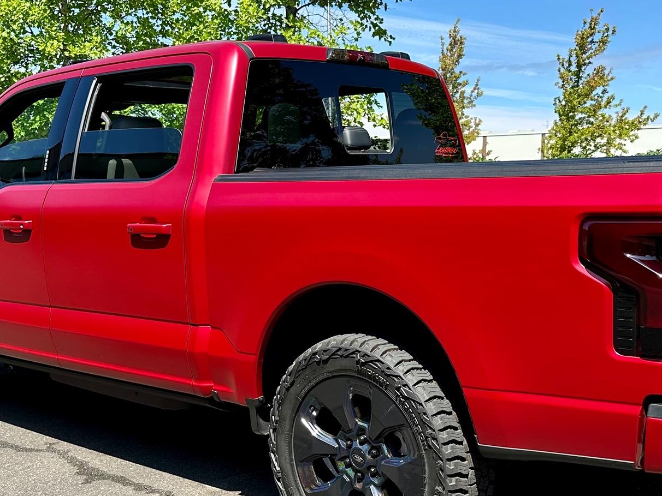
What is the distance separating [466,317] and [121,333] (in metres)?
1.80

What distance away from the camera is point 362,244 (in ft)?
10.00

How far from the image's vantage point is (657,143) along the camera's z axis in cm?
3804

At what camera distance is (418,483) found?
9.74ft

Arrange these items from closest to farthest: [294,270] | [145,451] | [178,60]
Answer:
[294,270] → [178,60] → [145,451]

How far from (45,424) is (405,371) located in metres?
3.16

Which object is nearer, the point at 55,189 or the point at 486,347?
the point at 486,347

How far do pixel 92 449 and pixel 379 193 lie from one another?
8.77 ft

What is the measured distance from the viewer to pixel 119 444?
4.90 metres

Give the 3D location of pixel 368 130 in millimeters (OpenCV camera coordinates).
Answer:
(212, -646, 4833)

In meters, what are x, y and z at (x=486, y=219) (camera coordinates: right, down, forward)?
(0.49, -0.09, 2.72)

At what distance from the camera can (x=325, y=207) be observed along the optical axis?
3155mm

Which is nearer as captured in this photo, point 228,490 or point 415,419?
point 415,419

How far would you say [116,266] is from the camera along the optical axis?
3920 millimetres

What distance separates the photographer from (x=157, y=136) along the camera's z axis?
395 centimetres

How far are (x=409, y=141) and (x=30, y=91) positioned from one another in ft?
6.69

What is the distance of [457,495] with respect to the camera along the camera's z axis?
2874 mm

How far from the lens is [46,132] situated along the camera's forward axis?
4.62 m

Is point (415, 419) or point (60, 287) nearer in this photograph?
point (415, 419)

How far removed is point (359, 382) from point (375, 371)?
12cm

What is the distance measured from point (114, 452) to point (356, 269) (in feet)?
7.75

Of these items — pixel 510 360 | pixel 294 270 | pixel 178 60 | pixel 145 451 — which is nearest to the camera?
pixel 510 360

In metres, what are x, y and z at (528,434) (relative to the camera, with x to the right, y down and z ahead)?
(0.63, 0.60, 2.72)
